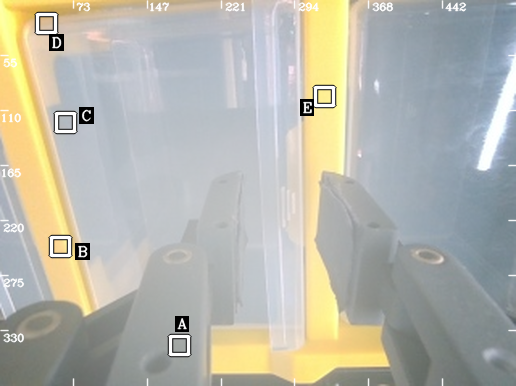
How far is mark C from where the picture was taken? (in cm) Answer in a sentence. Measured from the camera, mark C is 9.9 cm away.
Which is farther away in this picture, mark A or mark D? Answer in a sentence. When mark A and mark D are compared by camera distance, the farther is mark D.
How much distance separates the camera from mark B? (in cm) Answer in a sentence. Relative to the camera, mark B sits at a depth of 12.3 cm.
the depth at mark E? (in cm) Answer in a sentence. Mark E sits 10.2 cm from the camera.
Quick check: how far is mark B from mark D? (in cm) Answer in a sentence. From mark B to mark D it is 7.3 cm.
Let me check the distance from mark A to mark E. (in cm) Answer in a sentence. The distance separating mark A and mark E is roughly 7.8 cm.
